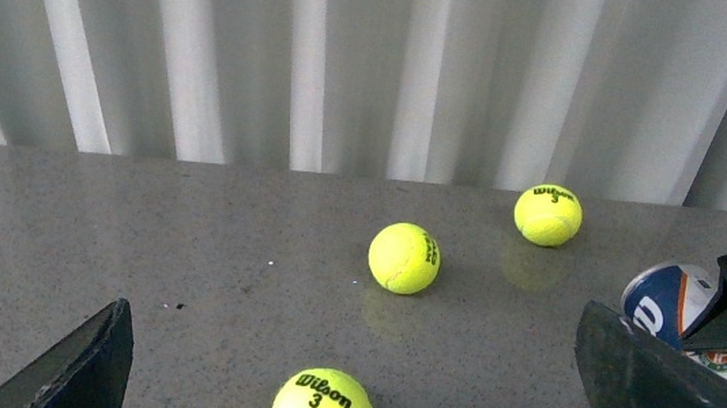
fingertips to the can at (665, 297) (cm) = 39.3
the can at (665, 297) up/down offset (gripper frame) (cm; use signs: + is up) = -18.4
